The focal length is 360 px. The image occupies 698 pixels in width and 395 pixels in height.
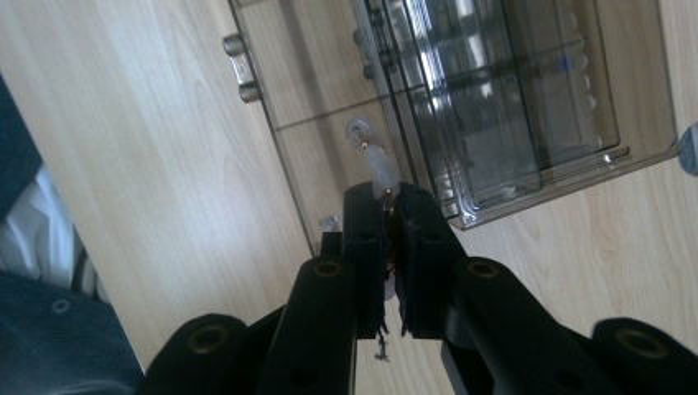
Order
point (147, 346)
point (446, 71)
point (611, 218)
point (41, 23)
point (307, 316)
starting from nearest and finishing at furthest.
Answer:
point (307, 316) → point (446, 71) → point (41, 23) → point (147, 346) → point (611, 218)

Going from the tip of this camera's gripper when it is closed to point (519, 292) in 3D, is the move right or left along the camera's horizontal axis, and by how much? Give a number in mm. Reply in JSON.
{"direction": "right", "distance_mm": 24}

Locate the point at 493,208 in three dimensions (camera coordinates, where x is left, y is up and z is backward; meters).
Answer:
(-0.077, -0.006, -0.190)

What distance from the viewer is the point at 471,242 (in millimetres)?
304

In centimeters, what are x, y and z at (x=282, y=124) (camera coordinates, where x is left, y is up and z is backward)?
(5.0, 5.5, -27.2)

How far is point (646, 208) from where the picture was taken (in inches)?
12.46

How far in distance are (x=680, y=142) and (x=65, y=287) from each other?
55.9 cm

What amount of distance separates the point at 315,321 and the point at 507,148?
0.545 ft

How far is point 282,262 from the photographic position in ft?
0.952

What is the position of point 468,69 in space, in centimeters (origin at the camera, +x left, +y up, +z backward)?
(-6.2, 6.5, -18.3)

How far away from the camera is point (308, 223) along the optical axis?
0.942ft

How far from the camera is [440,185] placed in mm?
194

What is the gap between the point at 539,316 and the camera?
0.061 metres

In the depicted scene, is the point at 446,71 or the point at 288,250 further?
the point at 288,250

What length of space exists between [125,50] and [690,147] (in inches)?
18.32

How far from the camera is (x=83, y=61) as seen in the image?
0.253 m

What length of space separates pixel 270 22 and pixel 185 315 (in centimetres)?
23.7

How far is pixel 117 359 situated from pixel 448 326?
415 mm

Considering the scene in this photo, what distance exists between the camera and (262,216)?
28.3 centimetres

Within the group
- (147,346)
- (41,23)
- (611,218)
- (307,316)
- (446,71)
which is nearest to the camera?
(307,316)

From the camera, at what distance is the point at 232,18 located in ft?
0.847

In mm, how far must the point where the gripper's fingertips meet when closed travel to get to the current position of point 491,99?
115

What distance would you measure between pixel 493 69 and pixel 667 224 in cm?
26.9

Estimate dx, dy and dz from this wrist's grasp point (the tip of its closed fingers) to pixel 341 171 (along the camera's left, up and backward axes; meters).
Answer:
(0.014, 0.026, -0.170)

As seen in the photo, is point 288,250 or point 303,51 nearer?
point 303,51

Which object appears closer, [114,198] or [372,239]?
[372,239]

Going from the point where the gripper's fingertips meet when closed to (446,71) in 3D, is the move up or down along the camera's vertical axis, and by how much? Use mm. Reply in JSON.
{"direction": "up", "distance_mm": 71}
